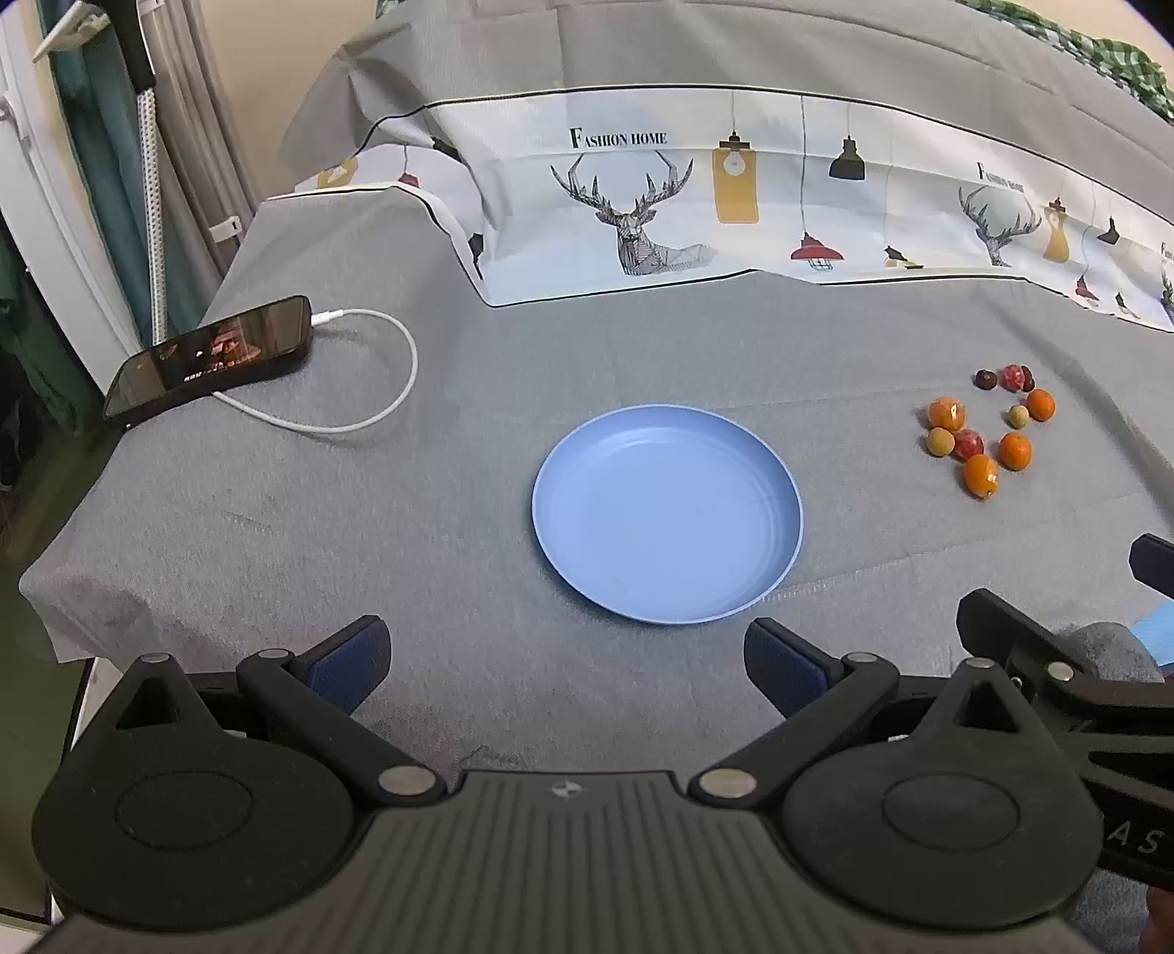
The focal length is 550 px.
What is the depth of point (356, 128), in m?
0.586
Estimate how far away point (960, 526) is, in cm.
37.1
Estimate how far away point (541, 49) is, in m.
0.514
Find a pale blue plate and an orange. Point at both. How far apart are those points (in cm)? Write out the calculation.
Pale blue plate: pixel (666, 511), depth: about 39.9 cm
Orange: pixel (1012, 448), depth: about 39.3 cm
Offset in the image plane: about 35.5 cm
Depth offset = 39.9 - 39.3 = 0.6 cm
Distance = sqrt(offset in the image plane^2 + depth offset^2) = sqrt(35.5^2 + 0.6^2) = 35.5 cm
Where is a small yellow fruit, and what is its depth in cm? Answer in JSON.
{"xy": [939, 442], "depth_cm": 41.3}
